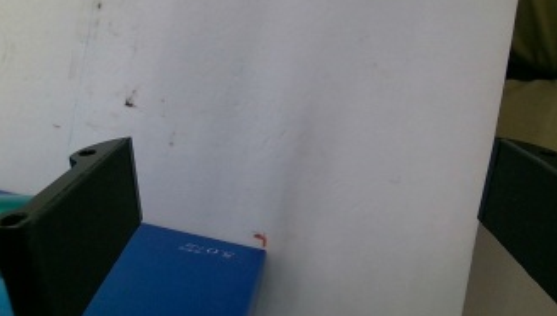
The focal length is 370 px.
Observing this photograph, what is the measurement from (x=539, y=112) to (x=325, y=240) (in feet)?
0.928

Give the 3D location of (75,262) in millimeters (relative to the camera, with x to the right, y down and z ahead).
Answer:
(-41, 21, 74)

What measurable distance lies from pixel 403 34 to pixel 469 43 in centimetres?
4.5

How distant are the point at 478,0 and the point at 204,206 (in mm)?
237

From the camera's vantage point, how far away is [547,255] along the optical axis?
0.081m

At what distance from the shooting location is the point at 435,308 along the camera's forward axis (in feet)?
0.835

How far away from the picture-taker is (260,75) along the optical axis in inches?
10.19

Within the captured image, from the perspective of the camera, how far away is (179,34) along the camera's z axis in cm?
26.2

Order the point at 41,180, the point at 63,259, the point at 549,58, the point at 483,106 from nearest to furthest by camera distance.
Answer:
the point at 63,259 → the point at 483,106 → the point at 41,180 → the point at 549,58

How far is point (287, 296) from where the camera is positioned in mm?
261

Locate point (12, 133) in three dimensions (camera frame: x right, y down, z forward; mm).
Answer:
(-198, -18, 271)

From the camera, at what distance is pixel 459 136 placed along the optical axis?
0.824ft

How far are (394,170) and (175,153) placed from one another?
15.4 centimetres

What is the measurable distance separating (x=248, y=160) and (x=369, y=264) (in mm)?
110

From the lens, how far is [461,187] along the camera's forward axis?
0.252m

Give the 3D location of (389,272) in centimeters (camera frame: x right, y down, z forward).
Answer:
(7.6, 7.9, 25.6)

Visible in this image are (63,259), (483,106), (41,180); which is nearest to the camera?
(63,259)

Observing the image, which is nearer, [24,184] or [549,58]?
[24,184]

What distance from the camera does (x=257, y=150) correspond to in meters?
0.260

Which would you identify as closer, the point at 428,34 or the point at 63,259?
the point at 63,259

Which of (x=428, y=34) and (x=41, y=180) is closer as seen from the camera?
(x=428, y=34)

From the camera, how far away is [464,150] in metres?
0.251

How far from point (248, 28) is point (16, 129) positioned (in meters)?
0.189
